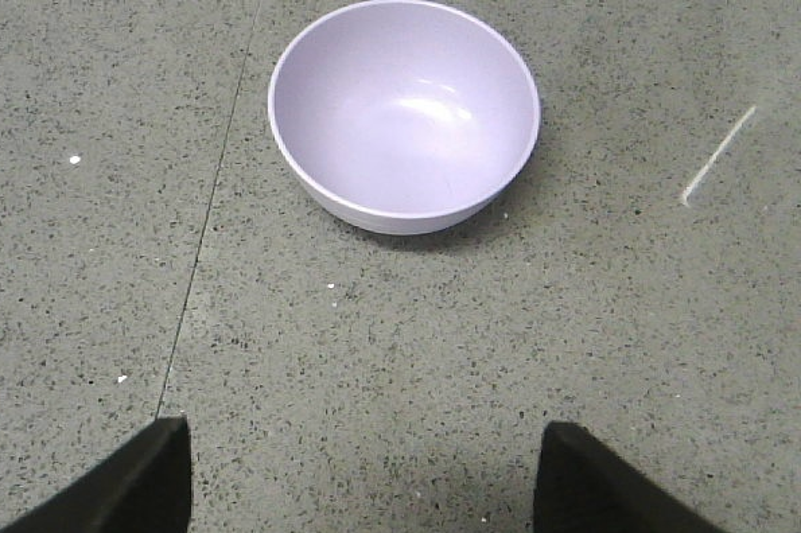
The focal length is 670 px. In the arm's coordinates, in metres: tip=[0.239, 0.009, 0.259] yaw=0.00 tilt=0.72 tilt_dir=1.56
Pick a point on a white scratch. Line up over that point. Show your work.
White scratch: at (739, 124)
Going straight down, the gripper lands at: (355, 514)
Error right in the picture ≈ 0.228 m
Error up in the picture ≈ 0.230 m
Picture right, in the arm's axes = (cos(yaw), sin(yaw)) = (cos(0.00), sin(0.00)) = (1.000, 0.000)
Picture up, in the arm's axes = (-sin(yaw), cos(yaw)) = (0.000, 1.000)
Move = error right · picture right + error up · picture up = 0.228 · (1.000, 0.000) + 0.230 · (0.000, 1.000) = (0.228, 0.230) m
Target = tip + move = (0.239, 0.009) + (0.228, 0.230) = (0.467, 0.239) m
Distance to move = √(0.228² + 0.230²) = 0.324 m
Lined up before the move (within 0.02 m)? 0.324 ≥ 0.02, so no
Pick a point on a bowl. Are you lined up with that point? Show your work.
Bowl: at (404, 108)
Going straight down, the gripper lands at: (355, 514)
Error right in the picture ≈ 0.024 m
Error up in the picture ≈ 0.222 m
Picture right, in the arm's axes = (cos(yaw), sin(yaw)) = (cos(0.00), sin(0.00)) = (1.000, 0.000)
Picture up, in the arm's axes = (-sin(yaw), cos(yaw)) = (0.000, 1.000)
Move = error right · picture right + error up · picture up = 0.024 · (1.000, 0.000) + 0.222 · (0.000, 1.000) = (0.024, 0.222) m
Target = tip + move = (0.239, 0.009) + (0.024, 0.222) = (0.263, 0.231) m
Distance to move = √(0.024² + 0.222²) = 0.223 m
Lined up (within 0.02 m)? 0.223 ≥ 0.02, so no
